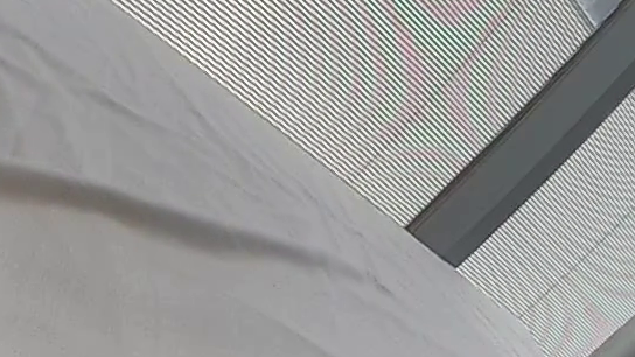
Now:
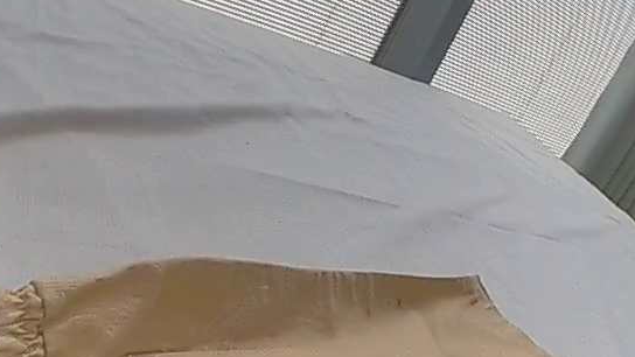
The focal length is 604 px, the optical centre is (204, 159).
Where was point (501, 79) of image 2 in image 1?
[523, 286]
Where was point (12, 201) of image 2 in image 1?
[11, 274]
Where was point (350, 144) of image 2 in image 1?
[373, 315]
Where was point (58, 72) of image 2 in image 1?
[107, 143]
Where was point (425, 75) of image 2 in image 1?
[454, 261]
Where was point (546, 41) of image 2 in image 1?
[582, 262]
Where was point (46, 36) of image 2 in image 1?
[106, 100]
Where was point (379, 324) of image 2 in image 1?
out of view
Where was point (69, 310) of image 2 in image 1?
out of view
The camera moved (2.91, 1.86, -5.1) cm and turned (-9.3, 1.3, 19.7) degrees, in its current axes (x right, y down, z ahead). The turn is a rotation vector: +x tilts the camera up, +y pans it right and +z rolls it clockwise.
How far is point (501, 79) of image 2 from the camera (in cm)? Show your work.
Same point in image 1: (523, 286)
Lens distortion: too large to triangulate
Depth by eye ~ 159.7 cm
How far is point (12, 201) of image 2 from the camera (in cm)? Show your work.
Same point in image 1: (11, 274)
Lens distortion: too large to triangulate
Depth by eye ~ 38.5 cm
